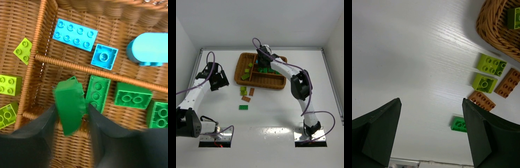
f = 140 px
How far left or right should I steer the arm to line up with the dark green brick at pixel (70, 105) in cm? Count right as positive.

-0.1

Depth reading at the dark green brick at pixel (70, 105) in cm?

13.0

